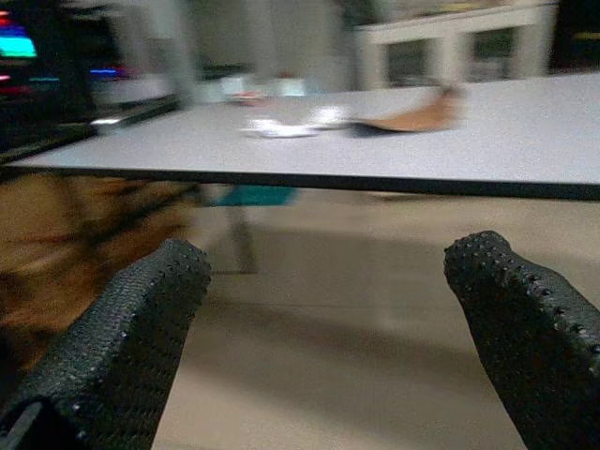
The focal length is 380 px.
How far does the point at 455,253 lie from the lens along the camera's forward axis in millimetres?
99

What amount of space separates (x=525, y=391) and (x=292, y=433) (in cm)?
91.4

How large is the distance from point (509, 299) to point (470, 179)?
403 mm

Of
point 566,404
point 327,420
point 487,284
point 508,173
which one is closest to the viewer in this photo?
point 566,404

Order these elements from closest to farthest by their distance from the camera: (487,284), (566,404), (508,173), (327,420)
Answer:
1. (566,404)
2. (487,284)
3. (508,173)
4. (327,420)

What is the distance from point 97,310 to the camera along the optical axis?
0.218ft

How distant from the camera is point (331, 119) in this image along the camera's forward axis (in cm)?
75.1

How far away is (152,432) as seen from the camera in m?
0.07

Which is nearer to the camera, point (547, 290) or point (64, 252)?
point (547, 290)

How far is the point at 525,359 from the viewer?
0.07m

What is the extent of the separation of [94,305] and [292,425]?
930mm

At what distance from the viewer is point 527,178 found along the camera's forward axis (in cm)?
42.3

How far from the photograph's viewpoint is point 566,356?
0.202 feet

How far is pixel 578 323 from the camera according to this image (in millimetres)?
62

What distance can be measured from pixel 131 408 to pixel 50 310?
1.10m

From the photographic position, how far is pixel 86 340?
0.201 ft

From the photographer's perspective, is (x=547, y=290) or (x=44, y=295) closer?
(x=547, y=290)

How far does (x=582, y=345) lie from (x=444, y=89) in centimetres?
74.8

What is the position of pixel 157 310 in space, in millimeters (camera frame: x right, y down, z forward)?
(-28, 17, 74)

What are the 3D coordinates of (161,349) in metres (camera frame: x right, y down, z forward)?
(-0.027, 0.025, 0.075)

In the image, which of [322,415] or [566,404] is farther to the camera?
[322,415]

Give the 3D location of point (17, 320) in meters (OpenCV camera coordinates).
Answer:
(-0.750, 0.264, 1.004)
